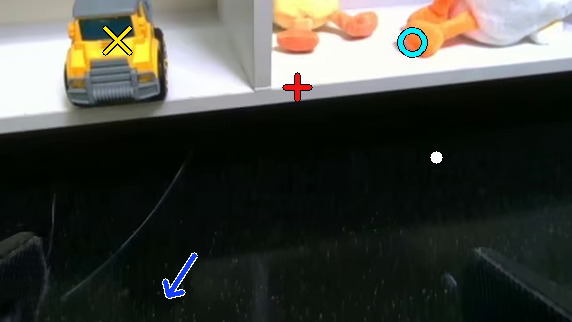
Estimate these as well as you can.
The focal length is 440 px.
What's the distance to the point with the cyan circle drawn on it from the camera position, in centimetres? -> 34.9 centimeters
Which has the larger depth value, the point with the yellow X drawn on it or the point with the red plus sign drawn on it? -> The point with the red plus sign drawn on it
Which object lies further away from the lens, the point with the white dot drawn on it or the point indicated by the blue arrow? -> The point with the white dot drawn on it
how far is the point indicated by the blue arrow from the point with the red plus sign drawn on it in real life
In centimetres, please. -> 16.3 centimeters
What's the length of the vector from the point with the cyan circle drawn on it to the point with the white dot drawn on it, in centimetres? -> 11.2 centimeters
